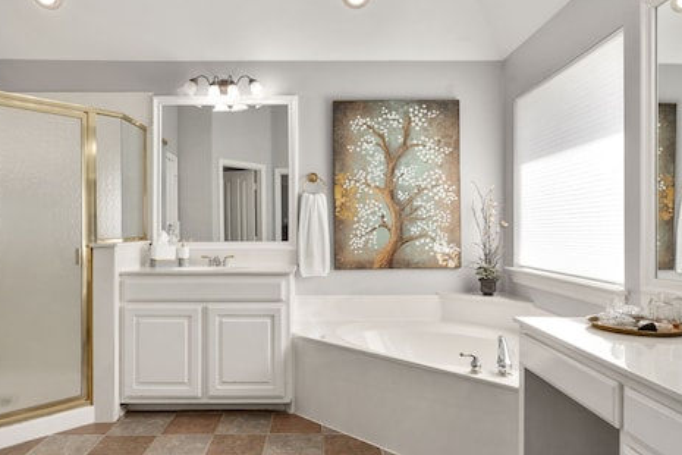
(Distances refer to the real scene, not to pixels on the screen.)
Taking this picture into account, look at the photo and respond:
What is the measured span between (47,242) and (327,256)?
1.72 meters

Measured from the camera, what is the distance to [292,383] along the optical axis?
3.03 meters

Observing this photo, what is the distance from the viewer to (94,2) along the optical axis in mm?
3178

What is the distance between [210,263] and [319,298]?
2.61ft

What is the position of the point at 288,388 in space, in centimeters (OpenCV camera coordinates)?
(-32, 97, 301)

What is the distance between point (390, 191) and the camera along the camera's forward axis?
11.6 feet

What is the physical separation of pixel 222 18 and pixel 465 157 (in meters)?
1.91

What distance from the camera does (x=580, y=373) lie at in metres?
1.56

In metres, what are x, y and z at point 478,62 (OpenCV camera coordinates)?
(0.96, -1.16, 3.57)

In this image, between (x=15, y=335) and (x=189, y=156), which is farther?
(x=189, y=156)

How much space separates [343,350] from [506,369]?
88 cm

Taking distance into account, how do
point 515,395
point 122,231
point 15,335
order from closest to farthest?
point 515,395
point 15,335
point 122,231

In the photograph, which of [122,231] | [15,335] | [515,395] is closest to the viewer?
[515,395]

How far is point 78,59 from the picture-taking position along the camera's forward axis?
3.45 metres

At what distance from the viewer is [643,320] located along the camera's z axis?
183 centimetres

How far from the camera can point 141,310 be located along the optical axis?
2.96 metres

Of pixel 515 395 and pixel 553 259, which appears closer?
pixel 515 395

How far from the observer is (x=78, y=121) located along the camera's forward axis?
283 cm

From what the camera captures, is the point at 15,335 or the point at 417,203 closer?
the point at 15,335

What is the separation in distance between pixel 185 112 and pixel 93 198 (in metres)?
0.98

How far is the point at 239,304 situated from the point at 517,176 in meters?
2.01

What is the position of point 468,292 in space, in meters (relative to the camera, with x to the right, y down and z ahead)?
(0.90, 0.46, 3.60)

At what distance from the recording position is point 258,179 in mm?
3522
